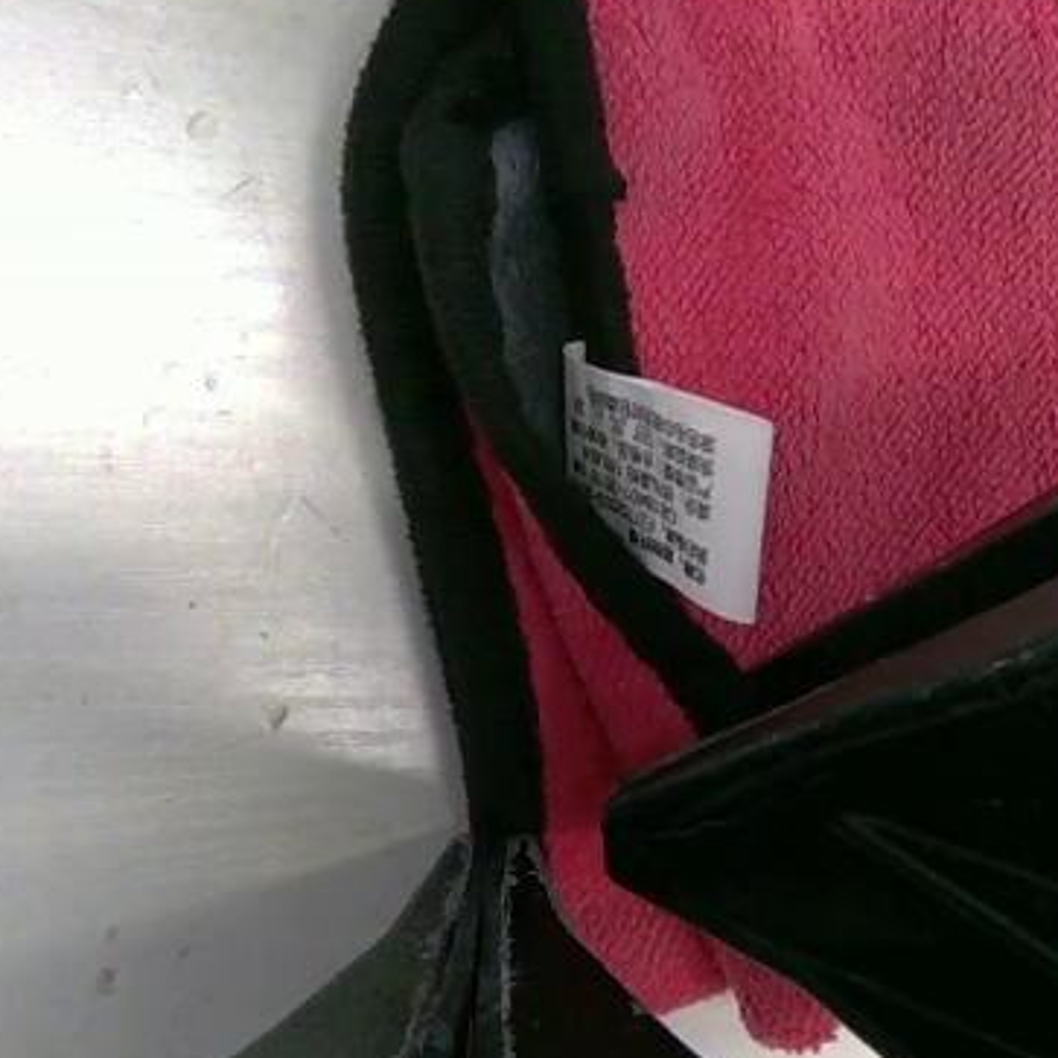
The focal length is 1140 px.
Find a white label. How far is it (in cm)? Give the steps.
Location: (671, 467)
Endpoints: (632, 552), (694, 398)
Size in pixels = √((694 - 632)² + (552 - 398)²) = 166 px
Actual size ≈ 2.1 cm
Depth = focal length × actual size / size in pixels = 1140 × 2.1 / 166 = 14.4 cm
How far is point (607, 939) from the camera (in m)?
0.153
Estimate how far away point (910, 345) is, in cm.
15.9
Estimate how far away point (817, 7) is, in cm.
14.7
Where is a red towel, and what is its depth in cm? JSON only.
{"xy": [957, 214], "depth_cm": 16.0}
